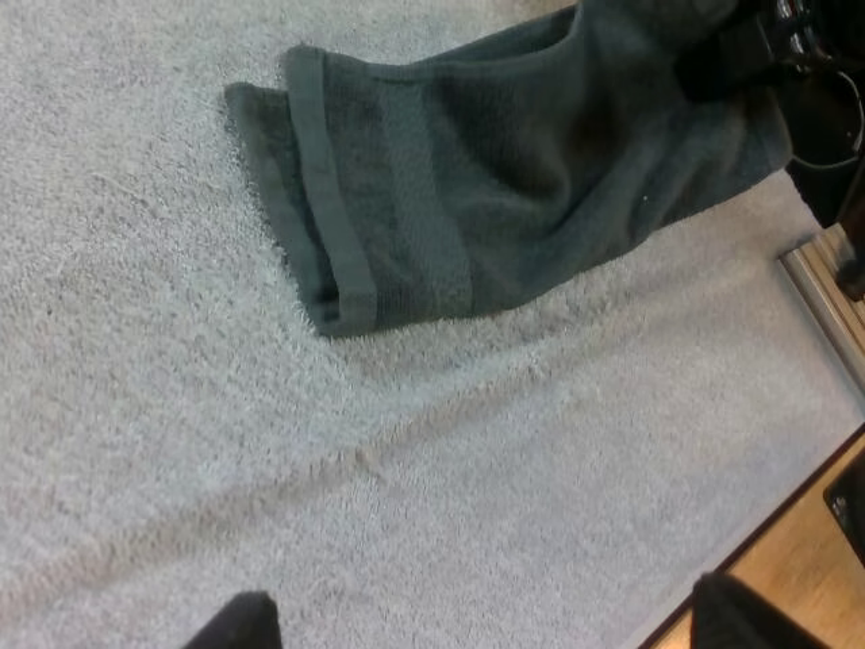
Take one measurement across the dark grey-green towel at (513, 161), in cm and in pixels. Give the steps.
True size ≈ 13.8 cm
Endpoints: (493, 35), (536, 296)
Size in pixels = √((536 − 493)² + (296 − 35)²) = 265 px
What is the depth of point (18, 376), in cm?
27.1
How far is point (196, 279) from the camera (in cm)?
31.4
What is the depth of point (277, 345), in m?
0.324
